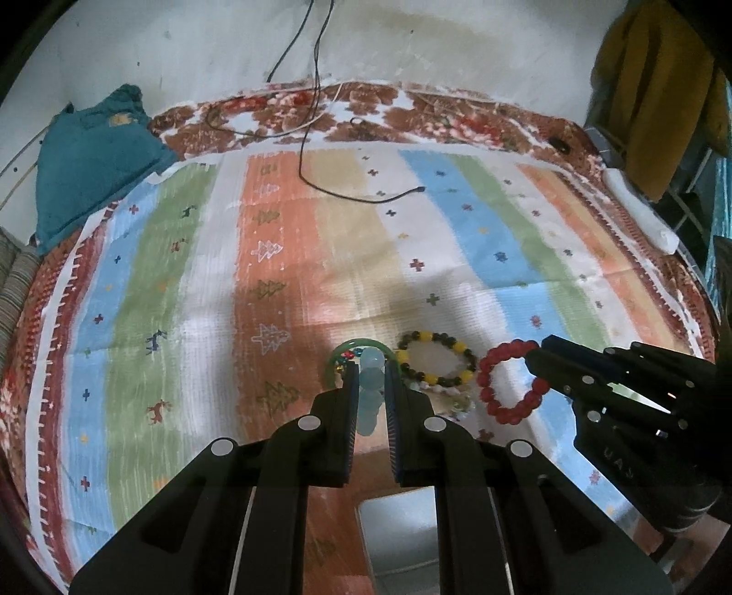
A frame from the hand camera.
How far does the camera sit from pixel 458,240 in inches? Return JSON.
Answer:
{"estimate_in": 15.7}
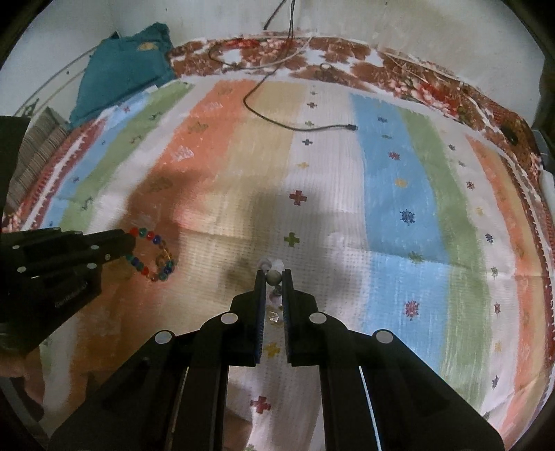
How far does the camera sit from pixel 261,124 in inches? Return JSON.
Answer:
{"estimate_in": 12.7}
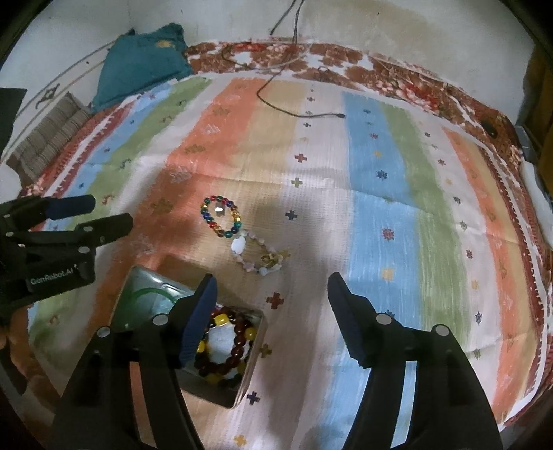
How far does the camera sit from pixel 260,379 in inches? Return JSON.
Answer:
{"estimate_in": 7.0}
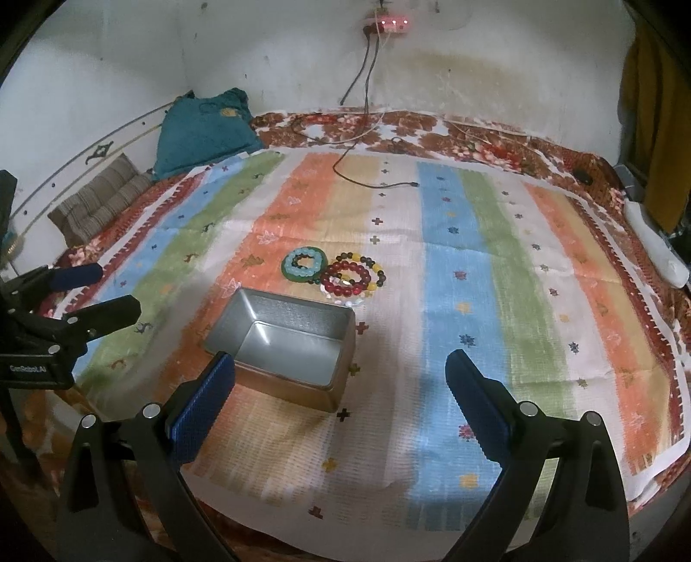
How far does the camera sit from pixel 419,440 in inches? Return JSON.
Answer:
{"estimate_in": 8.8}
